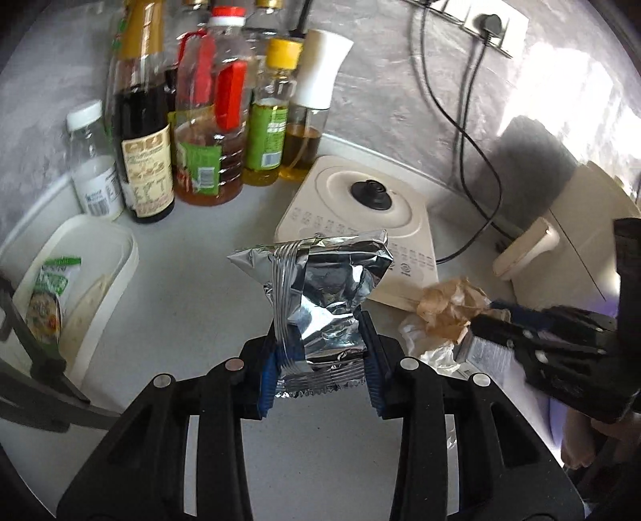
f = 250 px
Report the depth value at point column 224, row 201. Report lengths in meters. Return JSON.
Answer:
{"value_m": 0.268}
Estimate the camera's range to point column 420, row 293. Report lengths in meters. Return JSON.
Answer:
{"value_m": 0.218}
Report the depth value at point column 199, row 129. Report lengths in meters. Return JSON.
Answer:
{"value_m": 0.198}
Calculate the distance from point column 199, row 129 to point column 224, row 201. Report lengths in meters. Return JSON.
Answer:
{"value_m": 0.093}
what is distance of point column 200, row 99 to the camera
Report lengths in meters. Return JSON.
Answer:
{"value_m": 0.179}
